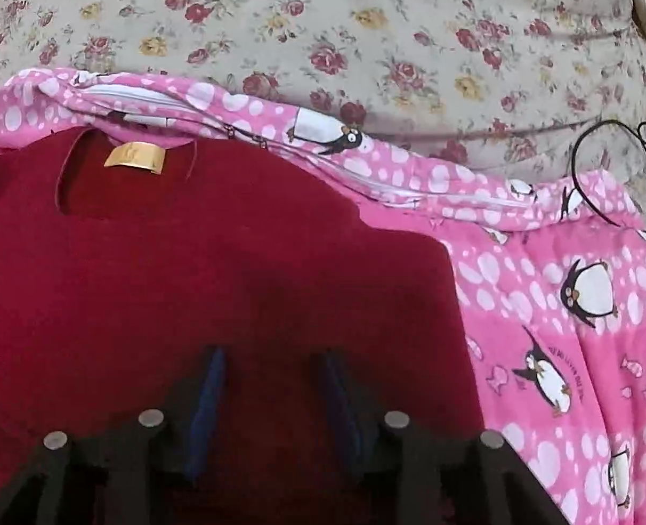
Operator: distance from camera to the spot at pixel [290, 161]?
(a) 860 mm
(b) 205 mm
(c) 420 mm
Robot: (b) 205 mm
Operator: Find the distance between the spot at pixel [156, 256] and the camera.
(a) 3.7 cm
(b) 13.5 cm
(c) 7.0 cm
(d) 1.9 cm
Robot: (b) 13.5 cm
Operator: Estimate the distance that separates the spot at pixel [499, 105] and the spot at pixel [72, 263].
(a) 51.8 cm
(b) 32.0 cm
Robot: (b) 32.0 cm
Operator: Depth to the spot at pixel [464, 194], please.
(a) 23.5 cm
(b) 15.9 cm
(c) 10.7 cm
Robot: (a) 23.5 cm
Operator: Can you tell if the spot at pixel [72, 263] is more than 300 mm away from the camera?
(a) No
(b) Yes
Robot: (a) No
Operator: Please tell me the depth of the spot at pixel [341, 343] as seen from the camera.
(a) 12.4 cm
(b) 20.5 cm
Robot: (a) 12.4 cm
